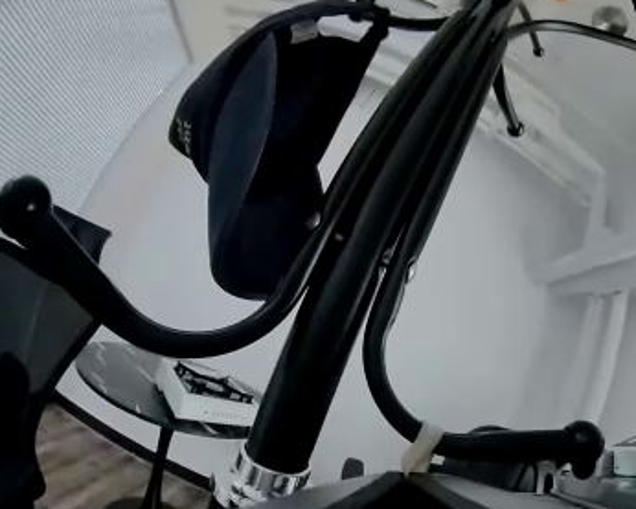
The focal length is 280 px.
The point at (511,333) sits 1429 mm from the camera.
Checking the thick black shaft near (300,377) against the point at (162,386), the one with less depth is the thick black shaft near (300,377).
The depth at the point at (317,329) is 120 mm.
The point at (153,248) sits 1725 mm from the camera.
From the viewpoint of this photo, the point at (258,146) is 123 mm away.
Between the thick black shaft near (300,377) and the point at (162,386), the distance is 923 mm.
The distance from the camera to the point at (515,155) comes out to 1873 mm.
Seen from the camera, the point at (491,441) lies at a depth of 82 mm.
